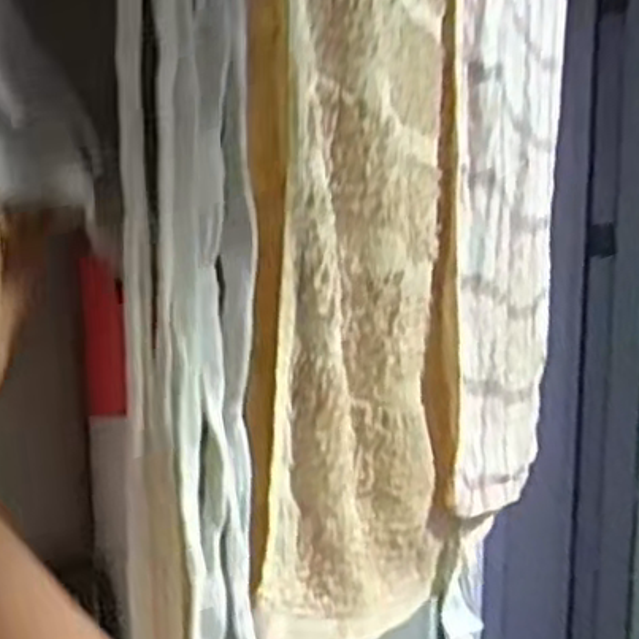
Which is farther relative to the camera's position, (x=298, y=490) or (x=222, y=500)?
(x=298, y=490)

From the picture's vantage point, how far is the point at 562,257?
1549 mm

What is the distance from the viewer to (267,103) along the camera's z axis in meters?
0.322

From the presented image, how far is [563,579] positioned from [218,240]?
1445 mm

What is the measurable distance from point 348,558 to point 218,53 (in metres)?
0.182

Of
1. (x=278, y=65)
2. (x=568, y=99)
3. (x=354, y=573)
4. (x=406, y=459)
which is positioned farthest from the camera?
(x=568, y=99)

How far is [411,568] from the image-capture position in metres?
0.451

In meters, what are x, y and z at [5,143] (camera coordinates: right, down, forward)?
(-0.100, -0.056, 0.319)

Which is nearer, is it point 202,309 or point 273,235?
point 202,309

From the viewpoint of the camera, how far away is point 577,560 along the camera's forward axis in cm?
158.5

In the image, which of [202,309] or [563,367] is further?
[563,367]

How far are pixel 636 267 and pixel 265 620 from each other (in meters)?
1.236

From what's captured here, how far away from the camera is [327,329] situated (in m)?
0.333

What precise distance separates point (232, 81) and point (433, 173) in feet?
0.586

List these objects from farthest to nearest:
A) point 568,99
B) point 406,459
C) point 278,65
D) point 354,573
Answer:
point 568,99, point 406,459, point 354,573, point 278,65

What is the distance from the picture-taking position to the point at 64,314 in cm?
35.5

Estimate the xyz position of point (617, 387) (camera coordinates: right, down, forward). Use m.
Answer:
(0.438, 0.102, 1.492)

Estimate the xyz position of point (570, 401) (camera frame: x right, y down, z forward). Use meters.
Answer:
(0.387, 0.129, 1.564)

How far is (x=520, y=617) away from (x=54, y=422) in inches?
56.36

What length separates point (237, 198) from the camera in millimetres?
292

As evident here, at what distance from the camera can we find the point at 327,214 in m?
0.330

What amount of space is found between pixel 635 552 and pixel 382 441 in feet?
4.095

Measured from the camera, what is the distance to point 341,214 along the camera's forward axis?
0.370m
